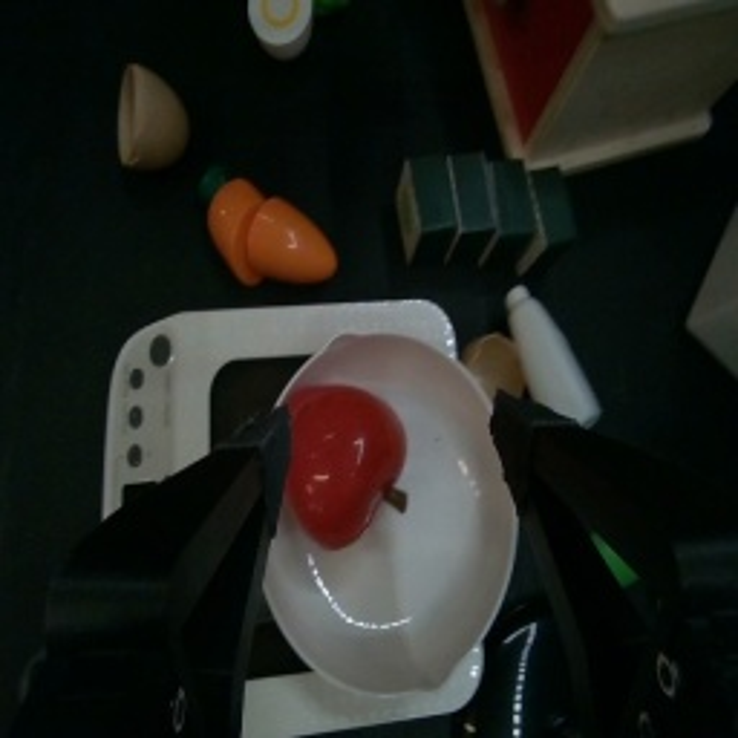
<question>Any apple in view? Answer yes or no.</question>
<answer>yes</answer>
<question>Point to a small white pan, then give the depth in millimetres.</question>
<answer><393, 621>, 207 millimetres</answer>
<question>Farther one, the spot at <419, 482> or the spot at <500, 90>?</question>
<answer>the spot at <500, 90></answer>
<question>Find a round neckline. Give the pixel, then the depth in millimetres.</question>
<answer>can't see any round neckline</answer>
